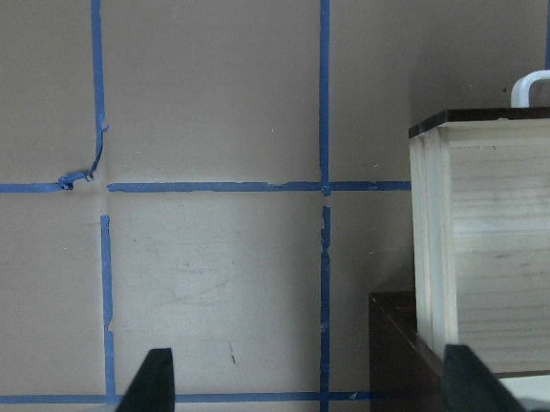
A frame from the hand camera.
Give me the direct distance from the surface at (440, 139) to the surface at (301, 92). Roughly is fine. Answer in a sentence.
=> That's roughly 0.18 metres.
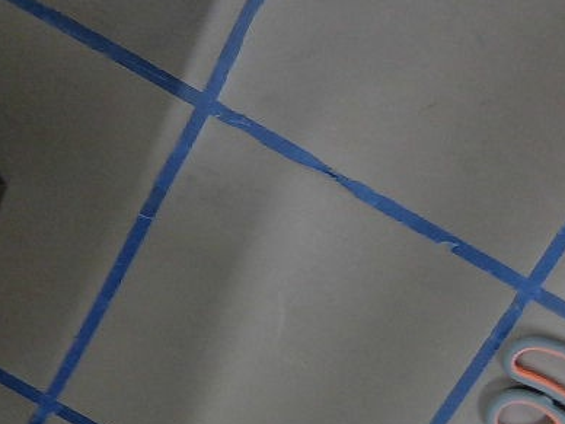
Give me the direct distance from the surface at (213, 405) to the surface at (271, 123). Roughly is fine. Answer in a sentence.
=> That's roughly 0.20 metres.
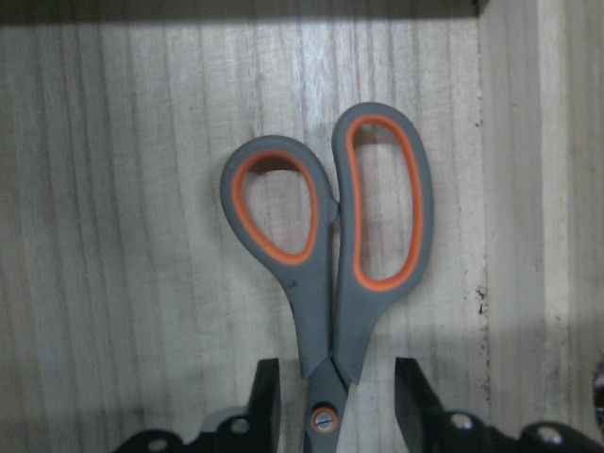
Give me the direct distance from the surface at (455, 423) to the surface at (175, 49). Roughly is fine. Answer in a sentence.
=> That's roughly 0.15 metres.
